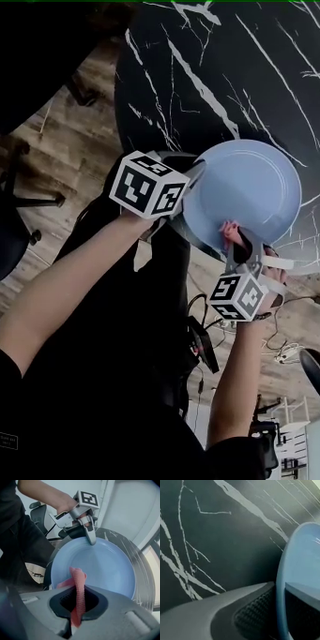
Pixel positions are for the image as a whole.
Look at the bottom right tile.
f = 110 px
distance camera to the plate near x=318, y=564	15 centimeters
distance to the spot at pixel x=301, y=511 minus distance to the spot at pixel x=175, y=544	12 centimeters
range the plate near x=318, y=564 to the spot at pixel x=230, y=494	17 centimeters
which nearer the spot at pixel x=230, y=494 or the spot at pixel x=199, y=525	the spot at pixel x=199, y=525
